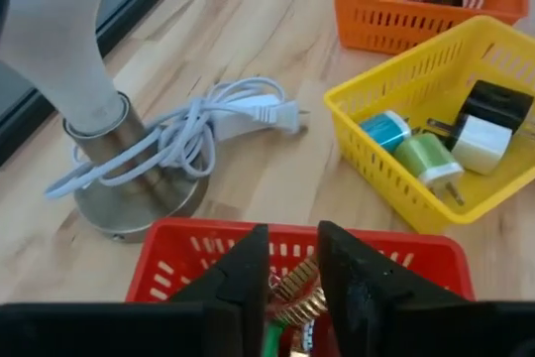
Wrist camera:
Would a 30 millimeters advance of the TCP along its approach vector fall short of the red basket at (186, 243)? yes
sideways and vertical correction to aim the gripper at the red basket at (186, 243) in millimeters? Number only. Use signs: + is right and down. -54, 35
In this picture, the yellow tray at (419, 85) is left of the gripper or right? right
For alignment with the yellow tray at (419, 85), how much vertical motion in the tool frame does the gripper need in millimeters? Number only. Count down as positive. -40
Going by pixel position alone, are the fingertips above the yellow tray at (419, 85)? no
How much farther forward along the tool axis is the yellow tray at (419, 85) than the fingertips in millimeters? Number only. 168
